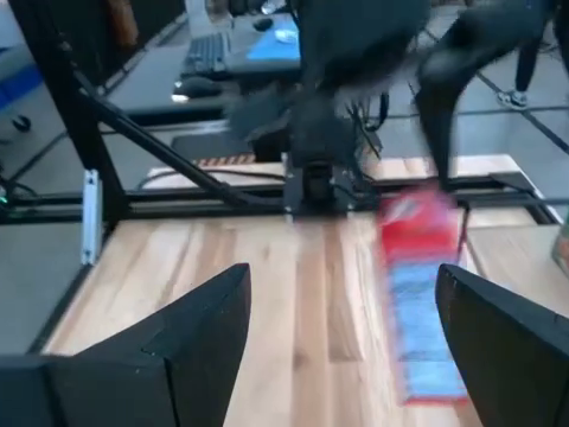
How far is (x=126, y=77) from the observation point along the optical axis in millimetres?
1131

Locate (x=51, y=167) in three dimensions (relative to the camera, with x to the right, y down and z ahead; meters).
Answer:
(-1.479, -0.290, 2.530)

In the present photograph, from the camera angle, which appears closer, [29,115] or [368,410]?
[368,410]

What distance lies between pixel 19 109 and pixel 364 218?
3531mm

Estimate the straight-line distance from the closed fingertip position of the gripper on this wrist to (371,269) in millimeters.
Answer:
473

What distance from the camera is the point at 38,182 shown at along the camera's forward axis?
2397 millimetres

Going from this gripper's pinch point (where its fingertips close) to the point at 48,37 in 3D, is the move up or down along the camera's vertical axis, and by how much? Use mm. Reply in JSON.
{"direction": "up", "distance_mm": 249}

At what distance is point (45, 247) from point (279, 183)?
166.1cm

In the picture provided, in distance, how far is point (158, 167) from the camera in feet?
2.757

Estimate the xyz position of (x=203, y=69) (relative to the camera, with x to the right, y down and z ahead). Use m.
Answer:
(-0.216, -0.387, 1.049)

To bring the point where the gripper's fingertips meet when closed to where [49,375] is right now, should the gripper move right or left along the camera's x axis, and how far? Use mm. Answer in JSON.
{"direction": "left", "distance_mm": 40}

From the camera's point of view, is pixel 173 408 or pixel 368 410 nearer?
pixel 173 408

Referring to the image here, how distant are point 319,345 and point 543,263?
0.264 m

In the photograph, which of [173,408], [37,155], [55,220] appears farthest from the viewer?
[37,155]

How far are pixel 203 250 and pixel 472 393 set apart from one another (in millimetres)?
572

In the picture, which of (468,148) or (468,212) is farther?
(468,148)

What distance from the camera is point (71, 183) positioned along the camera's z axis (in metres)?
2.354

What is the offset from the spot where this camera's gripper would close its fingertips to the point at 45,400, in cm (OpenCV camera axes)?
(-4.1, -0.2, -7.0)

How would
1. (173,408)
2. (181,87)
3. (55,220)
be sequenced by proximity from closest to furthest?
(173,408) < (55,220) < (181,87)

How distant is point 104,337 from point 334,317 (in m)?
0.301

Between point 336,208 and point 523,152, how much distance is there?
2.250 m

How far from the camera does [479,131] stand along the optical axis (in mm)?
2622

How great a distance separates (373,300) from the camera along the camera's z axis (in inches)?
20.37

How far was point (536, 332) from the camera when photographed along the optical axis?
63mm

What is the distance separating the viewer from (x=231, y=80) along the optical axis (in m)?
1.025

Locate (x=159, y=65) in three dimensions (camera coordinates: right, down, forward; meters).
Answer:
(-0.377, -0.448, 1.191)

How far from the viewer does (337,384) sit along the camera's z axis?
42.9 cm
